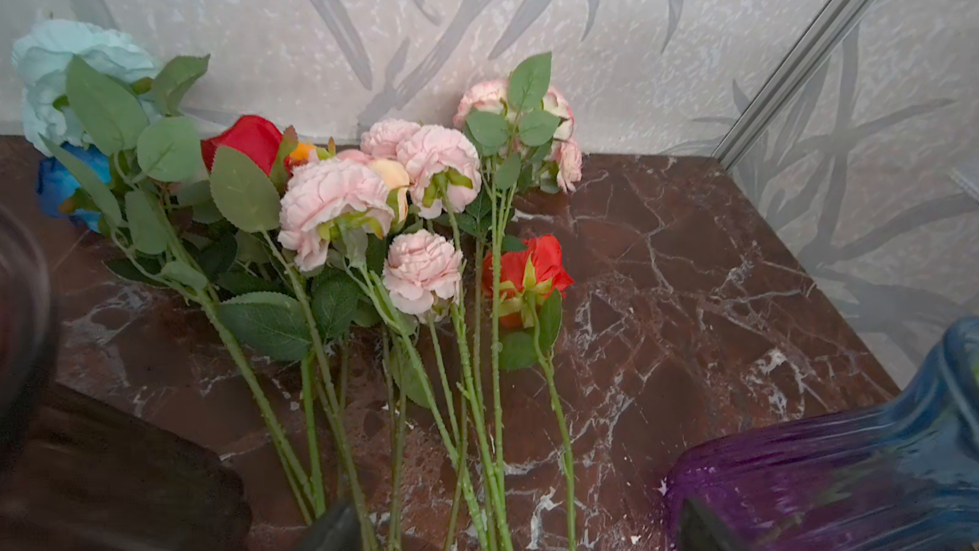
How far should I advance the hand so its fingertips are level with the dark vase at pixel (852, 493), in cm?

8.3 cm

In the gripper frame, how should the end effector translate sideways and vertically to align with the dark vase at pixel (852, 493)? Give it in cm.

17.7 cm to the right, 9.9 cm down

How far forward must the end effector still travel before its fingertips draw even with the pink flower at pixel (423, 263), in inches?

8.5 in

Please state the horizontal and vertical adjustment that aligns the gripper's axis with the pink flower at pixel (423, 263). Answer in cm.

6.5 cm to the left, 3.3 cm down

